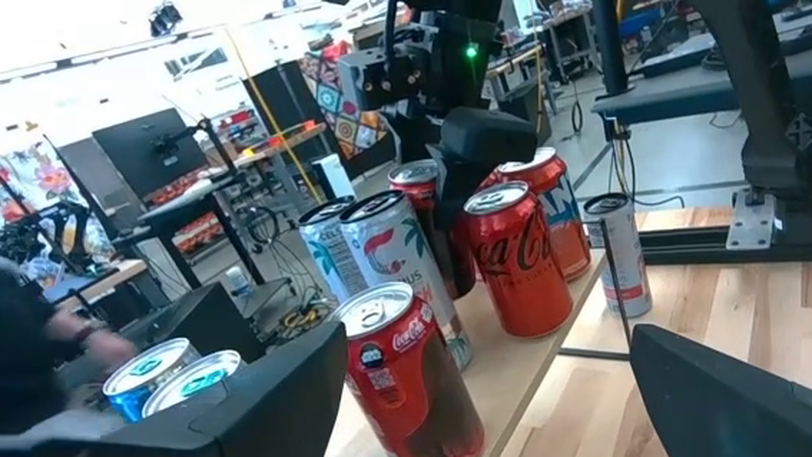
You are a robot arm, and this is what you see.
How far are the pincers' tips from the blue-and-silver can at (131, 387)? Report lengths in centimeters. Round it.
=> That's about 26 cm.
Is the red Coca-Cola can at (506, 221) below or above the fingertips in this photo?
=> In the photo, the red Coca-Cola can at (506, 221) is above the fingertips.
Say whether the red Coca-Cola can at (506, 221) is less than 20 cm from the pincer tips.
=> no
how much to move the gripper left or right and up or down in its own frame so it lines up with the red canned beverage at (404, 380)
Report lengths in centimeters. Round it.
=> Shift 3 cm to the left and 9 cm down.
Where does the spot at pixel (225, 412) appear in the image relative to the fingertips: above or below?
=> In the image, the spot at pixel (225, 412) is below the fingertips.
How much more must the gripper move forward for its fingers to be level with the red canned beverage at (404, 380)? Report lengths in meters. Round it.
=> About 0.12 m, forward only.
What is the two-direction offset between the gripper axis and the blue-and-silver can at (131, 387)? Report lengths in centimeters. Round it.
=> The alignment correction needed for the blue-and-silver can at (131, 387) in the end effector's frame is 19 cm to the left and 10 cm down.
